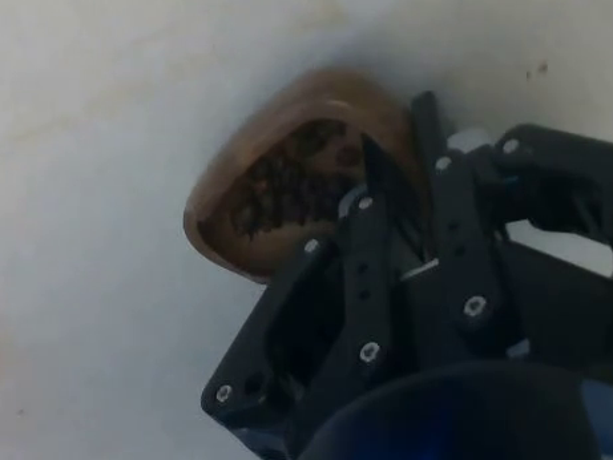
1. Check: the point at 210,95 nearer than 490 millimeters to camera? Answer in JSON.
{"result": true}
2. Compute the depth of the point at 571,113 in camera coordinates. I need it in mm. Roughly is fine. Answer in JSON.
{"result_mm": 288}
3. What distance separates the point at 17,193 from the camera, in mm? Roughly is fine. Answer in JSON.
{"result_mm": 352}
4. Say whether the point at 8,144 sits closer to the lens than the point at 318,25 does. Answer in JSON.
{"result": false}
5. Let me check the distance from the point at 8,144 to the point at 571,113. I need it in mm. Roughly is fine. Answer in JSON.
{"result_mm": 221}
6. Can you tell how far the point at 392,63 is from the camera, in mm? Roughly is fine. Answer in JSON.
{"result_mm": 286}
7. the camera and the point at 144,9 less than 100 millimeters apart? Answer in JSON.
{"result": false}
